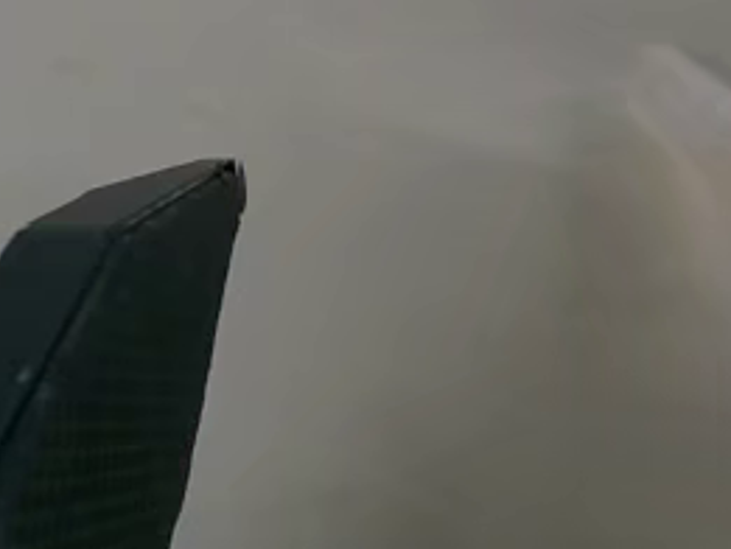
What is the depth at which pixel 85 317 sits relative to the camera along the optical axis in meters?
0.071

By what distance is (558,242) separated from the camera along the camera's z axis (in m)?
0.134

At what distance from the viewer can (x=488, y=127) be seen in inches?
5.75

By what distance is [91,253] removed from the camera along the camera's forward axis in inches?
2.99

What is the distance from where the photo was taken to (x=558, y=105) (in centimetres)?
14.8

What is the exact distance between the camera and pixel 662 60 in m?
0.149
